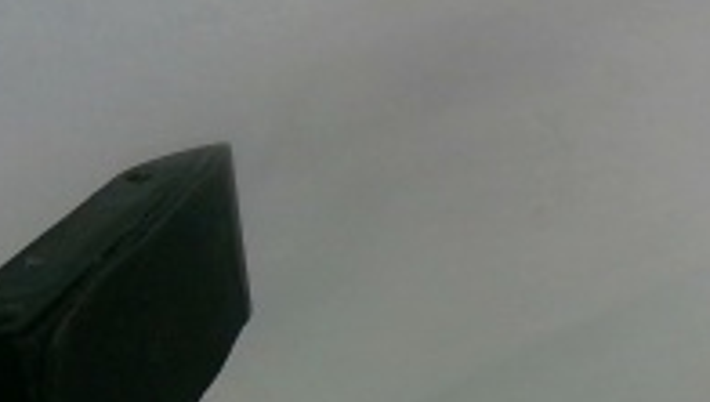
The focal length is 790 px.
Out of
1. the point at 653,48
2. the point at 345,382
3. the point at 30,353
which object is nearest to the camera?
the point at 30,353

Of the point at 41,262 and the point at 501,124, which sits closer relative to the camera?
the point at 41,262

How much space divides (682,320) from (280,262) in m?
0.101

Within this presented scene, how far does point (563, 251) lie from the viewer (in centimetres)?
19.0

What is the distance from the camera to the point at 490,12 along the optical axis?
176 mm

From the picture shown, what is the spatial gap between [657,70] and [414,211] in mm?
67

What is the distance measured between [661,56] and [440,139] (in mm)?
56

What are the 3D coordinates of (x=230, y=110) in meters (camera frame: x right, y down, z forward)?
(-0.027, -0.021, 0.186)

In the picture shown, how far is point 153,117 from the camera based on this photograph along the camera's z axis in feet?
0.616

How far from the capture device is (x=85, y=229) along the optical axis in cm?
8.3

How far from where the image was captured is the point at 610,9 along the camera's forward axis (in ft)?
0.571

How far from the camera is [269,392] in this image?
0.668ft

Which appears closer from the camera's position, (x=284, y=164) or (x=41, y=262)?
(x=41, y=262)

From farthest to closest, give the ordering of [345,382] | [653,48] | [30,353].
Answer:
[345,382] → [653,48] → [30,353]

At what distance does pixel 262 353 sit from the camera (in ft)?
0.659

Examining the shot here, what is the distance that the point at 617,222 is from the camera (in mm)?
187

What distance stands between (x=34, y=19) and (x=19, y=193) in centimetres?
3.9

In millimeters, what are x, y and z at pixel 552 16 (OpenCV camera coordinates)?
(45, -43, 175)

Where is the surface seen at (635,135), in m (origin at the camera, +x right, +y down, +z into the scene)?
(0.067, -0.015, 0.181)

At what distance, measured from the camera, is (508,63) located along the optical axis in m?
0.179

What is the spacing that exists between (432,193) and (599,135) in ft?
0.139

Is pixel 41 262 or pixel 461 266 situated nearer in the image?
pixel 41 262

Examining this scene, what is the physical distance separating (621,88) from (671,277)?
1.98 inches
